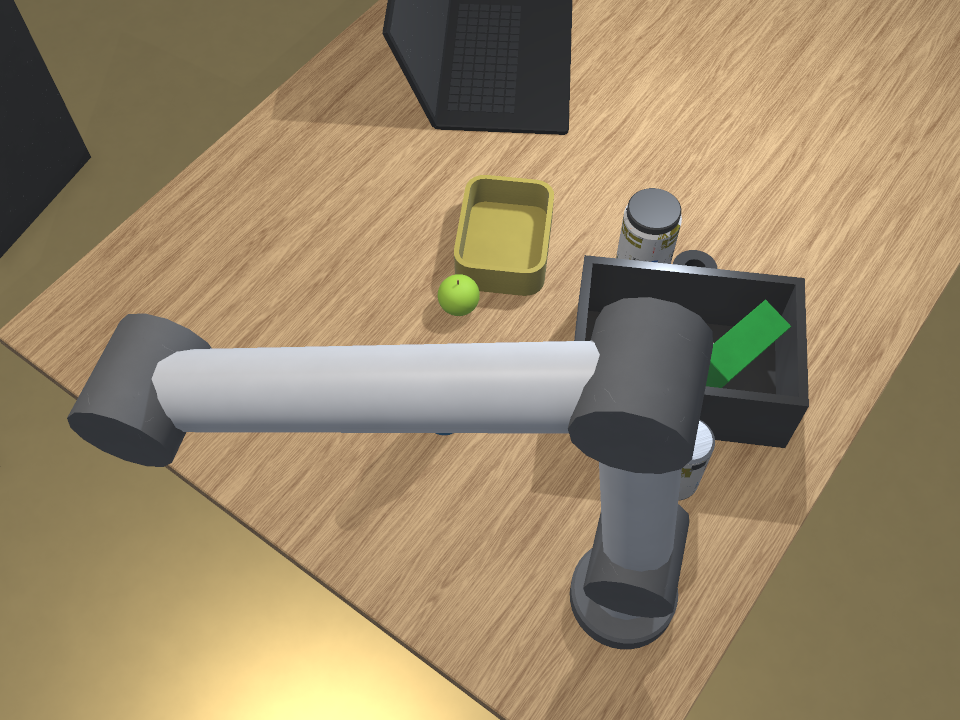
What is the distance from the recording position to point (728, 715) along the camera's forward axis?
1.870 m

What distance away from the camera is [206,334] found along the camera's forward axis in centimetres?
148.2

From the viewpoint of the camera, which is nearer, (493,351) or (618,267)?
(493,351)

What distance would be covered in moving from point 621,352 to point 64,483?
1670mm

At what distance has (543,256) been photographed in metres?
1.478

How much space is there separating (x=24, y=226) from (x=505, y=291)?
1.502 m

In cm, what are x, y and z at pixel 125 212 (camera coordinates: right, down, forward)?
(-87.4, -36.4, 249.5)

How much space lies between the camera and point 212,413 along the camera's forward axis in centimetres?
90.0

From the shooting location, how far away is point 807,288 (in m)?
1.514

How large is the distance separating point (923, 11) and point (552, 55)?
0.683 metres

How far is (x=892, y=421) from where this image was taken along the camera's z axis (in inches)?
85.80

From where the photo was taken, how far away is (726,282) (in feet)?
4.559

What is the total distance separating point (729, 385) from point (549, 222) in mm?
356

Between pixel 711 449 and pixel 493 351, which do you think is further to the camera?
pixel 711 449

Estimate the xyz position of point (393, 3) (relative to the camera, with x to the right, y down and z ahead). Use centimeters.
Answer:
(-13.3, -54.7, 155.3)

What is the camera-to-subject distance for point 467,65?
1.744 metres

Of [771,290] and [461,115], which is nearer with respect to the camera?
[771,290]
